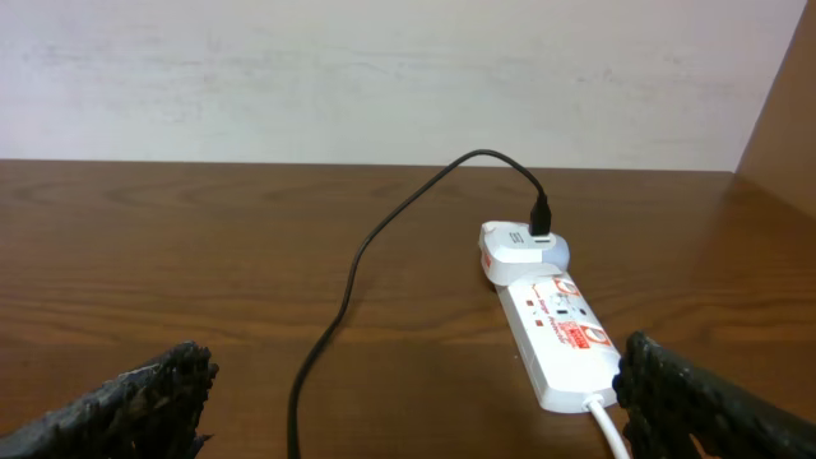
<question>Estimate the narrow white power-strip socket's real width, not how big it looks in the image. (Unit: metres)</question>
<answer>About 0.065 meters.</answer>
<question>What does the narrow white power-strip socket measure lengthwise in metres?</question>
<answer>About 0.148 meters.</answer>
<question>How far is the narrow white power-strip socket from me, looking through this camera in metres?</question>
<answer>About 0.279 meters.</answer>
